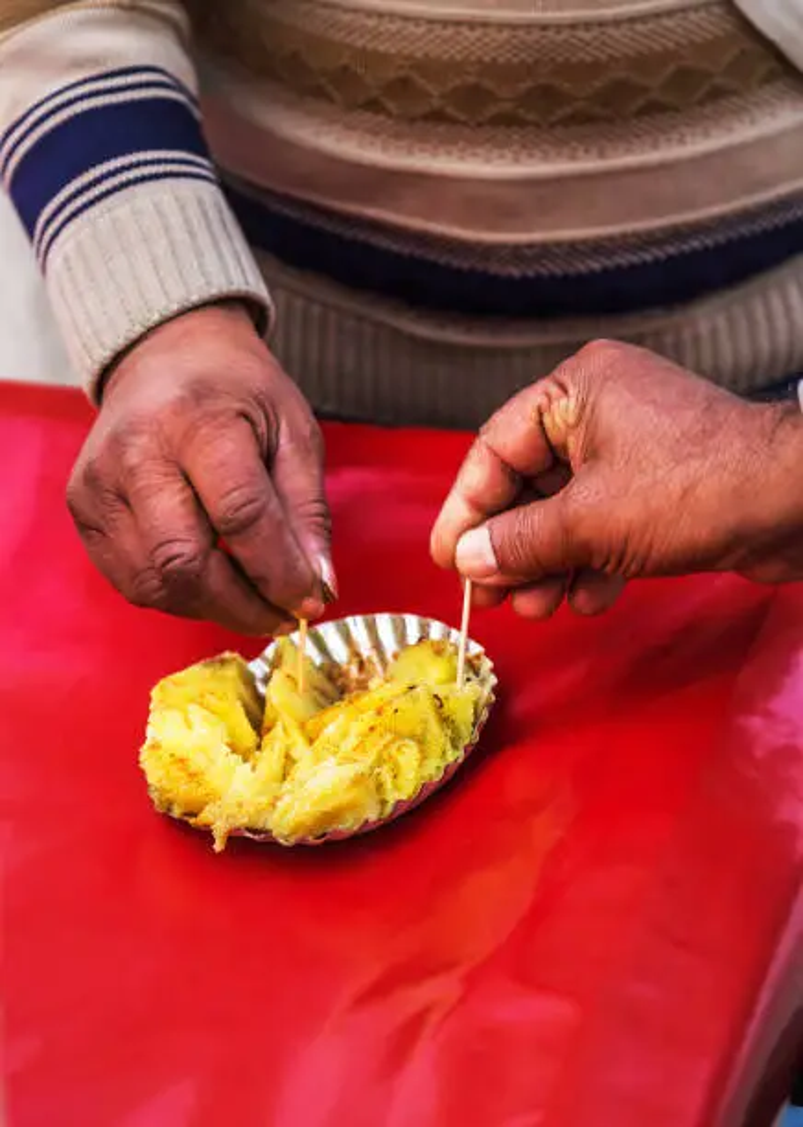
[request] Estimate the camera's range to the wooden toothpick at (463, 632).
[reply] 82.1 centimeters
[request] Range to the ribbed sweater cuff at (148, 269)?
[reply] 87.5 centimeters
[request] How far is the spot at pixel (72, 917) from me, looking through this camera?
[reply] 75.8 centimeters
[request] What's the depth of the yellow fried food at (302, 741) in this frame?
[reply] 81.5 centimeters
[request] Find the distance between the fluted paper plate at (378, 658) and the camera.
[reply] 87.3 centimeters
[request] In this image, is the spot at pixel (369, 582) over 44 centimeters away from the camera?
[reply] yep
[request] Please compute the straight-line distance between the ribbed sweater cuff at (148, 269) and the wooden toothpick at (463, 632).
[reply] 19.5 centimeters
